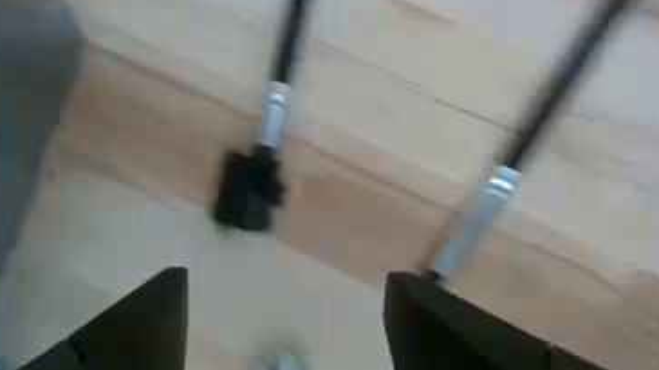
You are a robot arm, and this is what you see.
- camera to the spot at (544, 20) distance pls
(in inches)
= 7.6
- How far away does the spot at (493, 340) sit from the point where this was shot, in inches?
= 3.1
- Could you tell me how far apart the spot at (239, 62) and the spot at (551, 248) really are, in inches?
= 4.7
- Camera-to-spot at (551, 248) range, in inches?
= 8.1
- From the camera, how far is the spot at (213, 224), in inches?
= 7.9
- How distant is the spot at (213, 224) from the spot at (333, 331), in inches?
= 2.2
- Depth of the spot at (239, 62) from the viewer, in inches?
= 7.5
